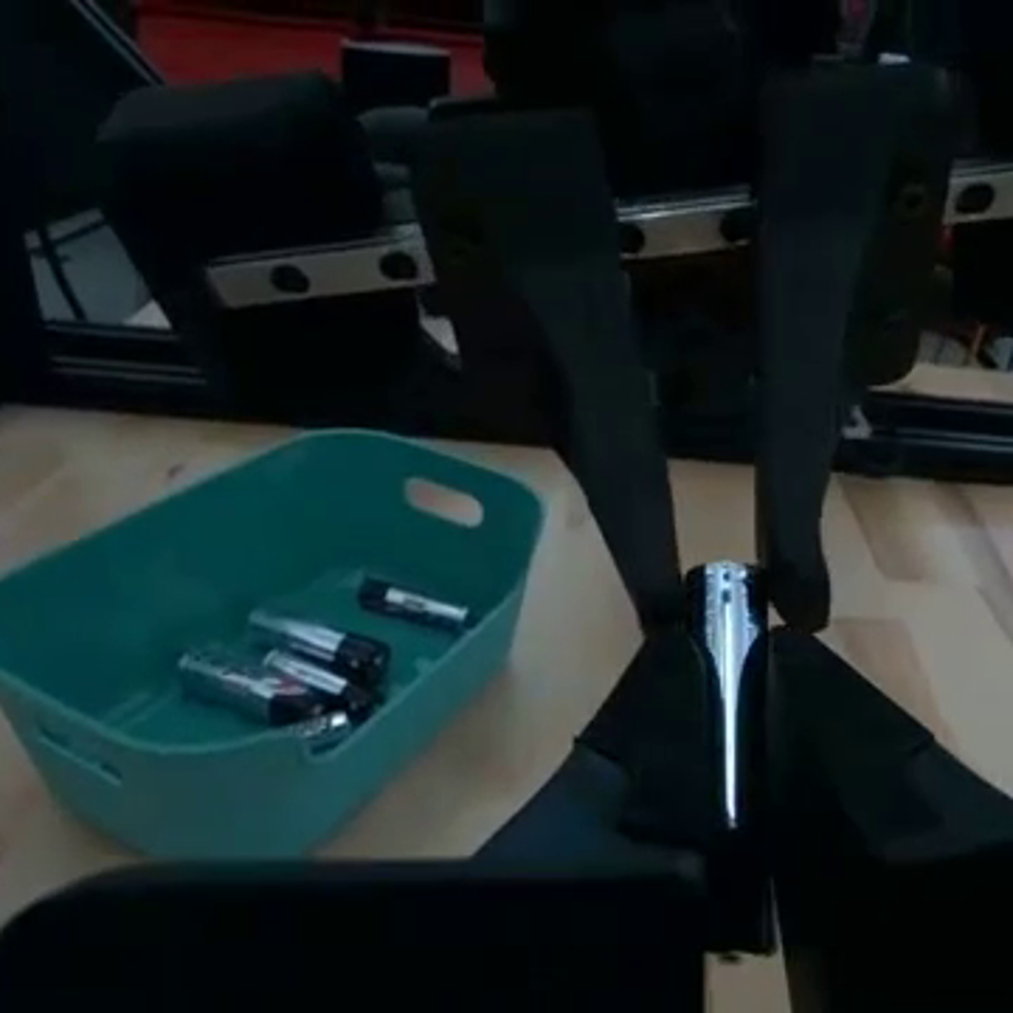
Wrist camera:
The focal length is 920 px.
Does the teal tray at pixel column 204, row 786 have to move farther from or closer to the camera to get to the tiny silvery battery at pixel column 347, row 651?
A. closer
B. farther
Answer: B
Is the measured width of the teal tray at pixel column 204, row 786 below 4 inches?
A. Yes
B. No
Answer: B
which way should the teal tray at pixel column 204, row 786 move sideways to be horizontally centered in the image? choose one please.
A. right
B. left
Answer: A
